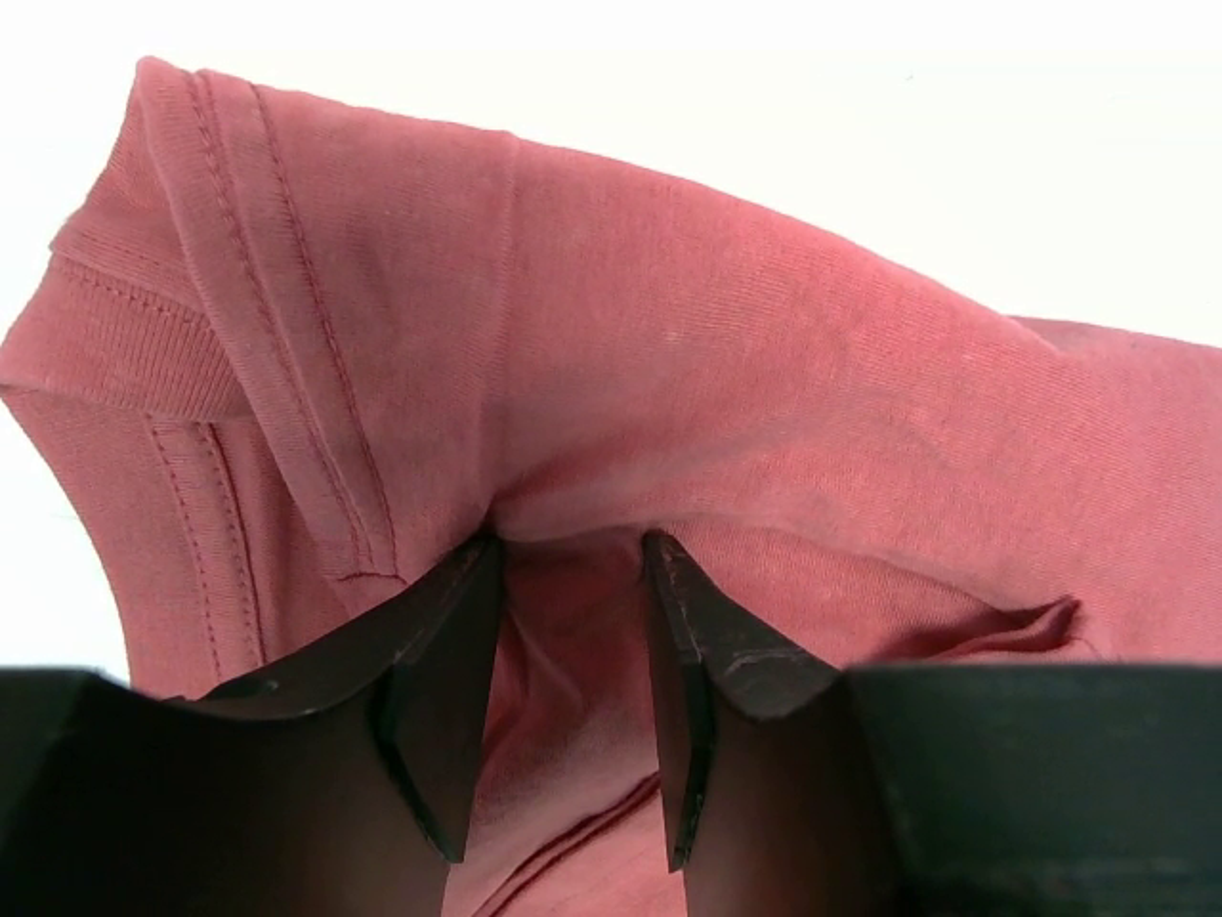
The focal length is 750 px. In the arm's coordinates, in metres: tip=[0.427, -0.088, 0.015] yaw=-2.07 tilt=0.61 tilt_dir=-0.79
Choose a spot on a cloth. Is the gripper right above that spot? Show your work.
Cloth: at (329, 339)
Going straight down, the gripper lands at: (569, 550)
Gap right in the image ≈ -0.039 m
Gap up in the image ≈ 0.045 m
Image right, in the arm's axes = (cos(yaw), sin(yaw)) = (cos(-2.07), sin(-2.07)) = (-0.479, -0.878)
Image up, in the arm's axes = (-sin(yaw), cos(yaw)) = (0.878, -0.479)
Move = gap right * image right + gap up * image up = -0.039 * (-0.479, -0.878) + 0.045 * (0.878, -0.479) = (0.058, 0.013) m
New position = tip + move = (0.427, -0.088) + (0.058, 0.013) = (0.485, -0.075) m
Distance to move = sqrt(0.058^2 + 0.013^2) = 0.059 m
Lined up (within 0.02 m)? 0.059 >= 0.02, so no
